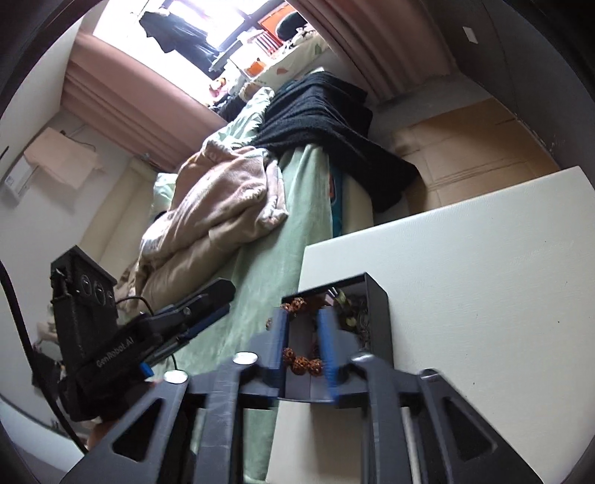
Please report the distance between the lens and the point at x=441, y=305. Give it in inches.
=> Around 7.4in.
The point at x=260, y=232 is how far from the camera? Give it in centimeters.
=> That's 44.9cm.
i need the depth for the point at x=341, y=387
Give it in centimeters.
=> 6.8cm or so.
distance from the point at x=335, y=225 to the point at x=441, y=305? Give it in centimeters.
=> Roughly 37.6cm.
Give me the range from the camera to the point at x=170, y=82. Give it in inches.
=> 45.5in or so.
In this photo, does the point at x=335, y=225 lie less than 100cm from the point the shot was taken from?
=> yes
